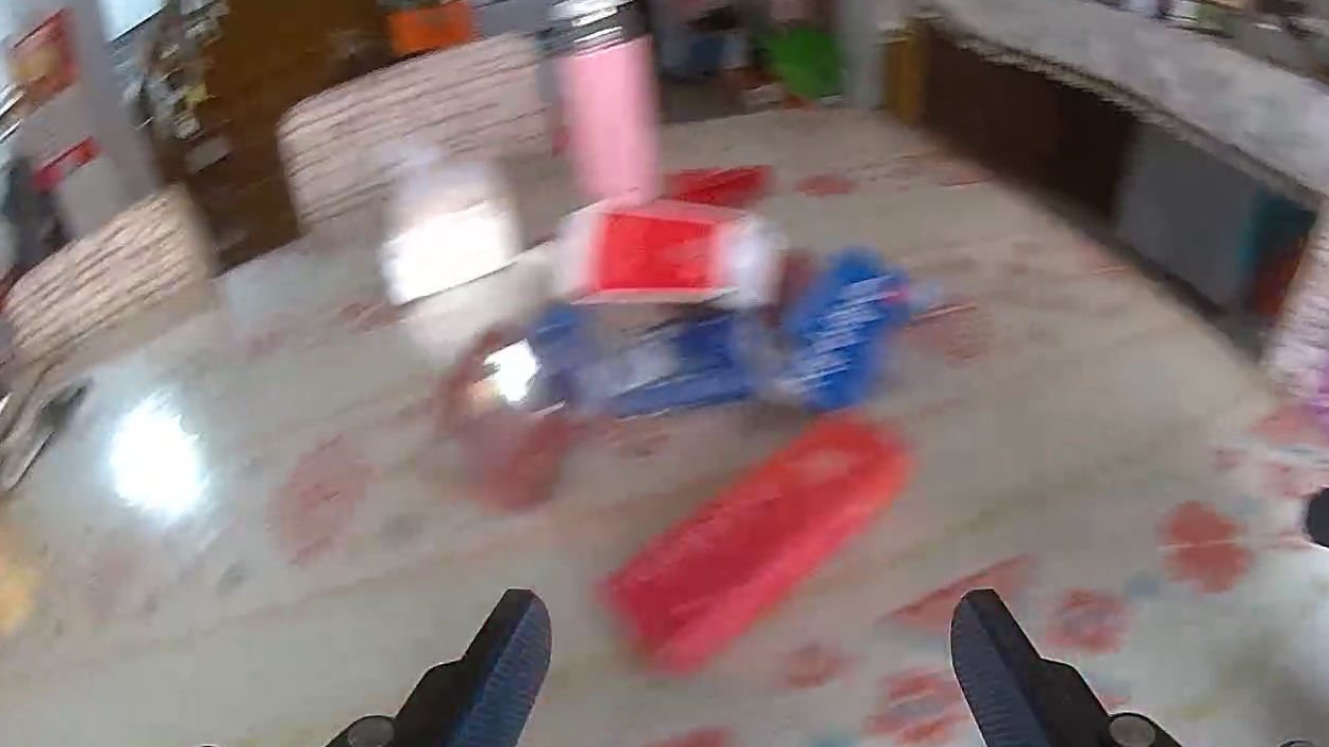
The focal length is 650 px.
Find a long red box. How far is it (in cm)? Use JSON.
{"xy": [757, 542], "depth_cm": 24.7}
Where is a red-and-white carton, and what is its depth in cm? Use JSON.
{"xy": [667, 248], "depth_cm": 31.3}
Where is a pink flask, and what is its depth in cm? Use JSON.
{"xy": [603, 104], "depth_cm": 45.6}
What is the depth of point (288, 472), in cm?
32.3
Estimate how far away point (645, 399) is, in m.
0.322
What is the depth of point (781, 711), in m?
0.220
